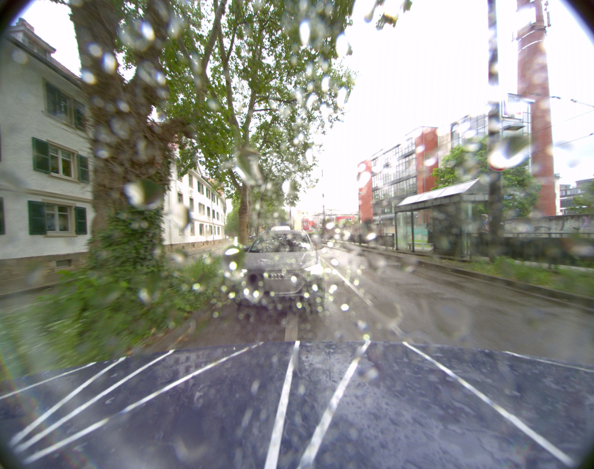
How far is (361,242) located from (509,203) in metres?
18.9

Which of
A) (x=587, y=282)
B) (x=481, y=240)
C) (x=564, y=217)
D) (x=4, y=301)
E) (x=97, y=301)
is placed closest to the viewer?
(x=97, y=301)

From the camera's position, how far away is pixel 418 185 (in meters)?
34.4

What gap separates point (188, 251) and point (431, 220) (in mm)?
23222

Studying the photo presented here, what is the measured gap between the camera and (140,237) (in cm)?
352

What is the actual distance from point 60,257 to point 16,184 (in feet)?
11.9

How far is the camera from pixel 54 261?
10.1 m

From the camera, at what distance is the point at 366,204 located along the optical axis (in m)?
48.8

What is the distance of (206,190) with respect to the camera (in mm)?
32711

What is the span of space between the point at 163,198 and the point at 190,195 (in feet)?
78.1

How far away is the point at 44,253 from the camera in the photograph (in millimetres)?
9833

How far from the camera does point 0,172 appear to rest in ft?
27.8

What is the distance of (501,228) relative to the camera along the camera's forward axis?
15.0 m

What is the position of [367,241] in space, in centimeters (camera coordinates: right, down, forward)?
(542, 37, 1626)

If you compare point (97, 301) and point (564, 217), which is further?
point (564, 217)

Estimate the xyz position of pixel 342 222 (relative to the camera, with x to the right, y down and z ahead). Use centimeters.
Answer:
(1266, -423, 5978)

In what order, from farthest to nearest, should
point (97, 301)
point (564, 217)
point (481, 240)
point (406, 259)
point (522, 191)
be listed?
1. point (522, 191)
2. point (564, 217)
3. point (406, 259)
4. point (481, 240)
5. point (97, 301)

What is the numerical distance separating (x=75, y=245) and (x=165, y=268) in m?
11.7

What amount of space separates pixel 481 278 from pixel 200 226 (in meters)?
29.7

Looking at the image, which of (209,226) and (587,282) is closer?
(587,282)

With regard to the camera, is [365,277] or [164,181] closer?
[164,181]

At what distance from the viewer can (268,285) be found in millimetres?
3541

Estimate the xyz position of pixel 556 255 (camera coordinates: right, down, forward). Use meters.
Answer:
(6.95, 0.49, 5.60)
